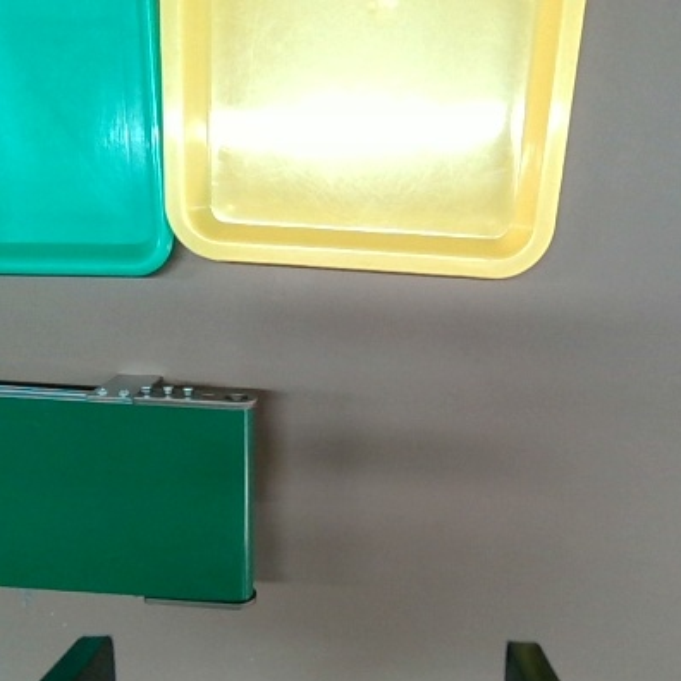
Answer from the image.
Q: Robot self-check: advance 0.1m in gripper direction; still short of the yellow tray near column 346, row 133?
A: Yes
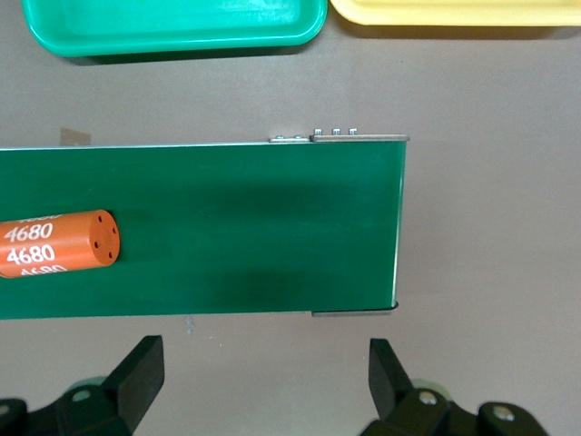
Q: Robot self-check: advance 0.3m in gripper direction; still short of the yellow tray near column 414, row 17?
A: No
